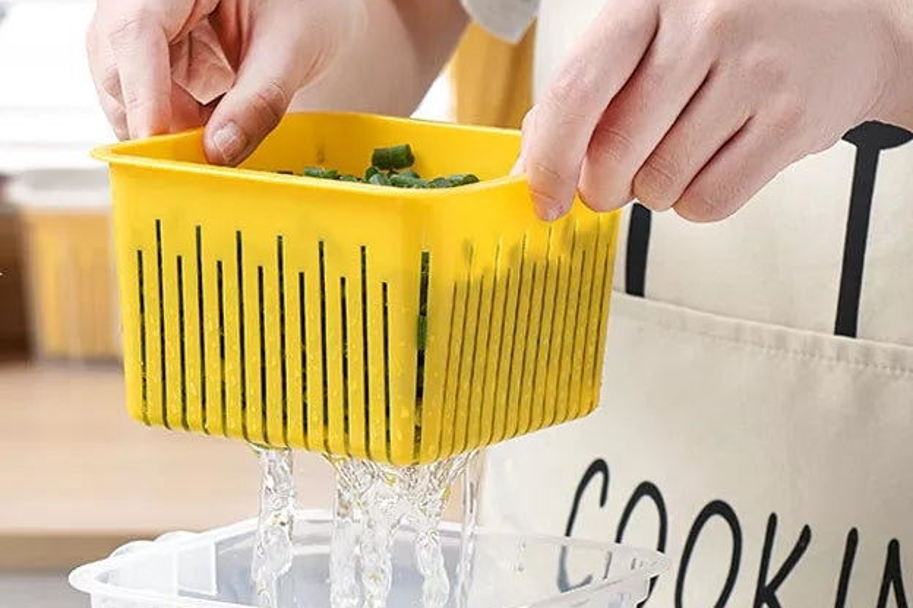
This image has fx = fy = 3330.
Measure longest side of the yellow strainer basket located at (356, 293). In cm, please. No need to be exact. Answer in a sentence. In real life, the yellow strainer basket located at (356, 293) is about 13 cm long.
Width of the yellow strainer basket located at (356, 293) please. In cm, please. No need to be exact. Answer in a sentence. From the image, the width of the yellow strainer basket located at (356, 293) is estimated at 9 cm.
